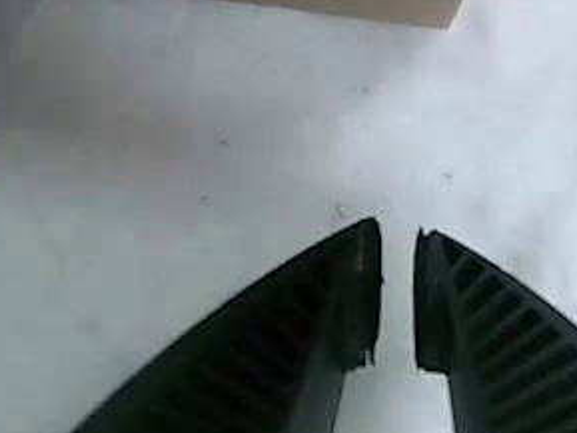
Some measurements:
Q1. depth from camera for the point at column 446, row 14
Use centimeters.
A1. About 15.0 centimetres.

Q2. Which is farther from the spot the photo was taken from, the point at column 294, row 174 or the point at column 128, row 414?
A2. The point at column 294, row 174.

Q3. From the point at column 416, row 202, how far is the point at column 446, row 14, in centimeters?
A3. About 3.5 centimetres.

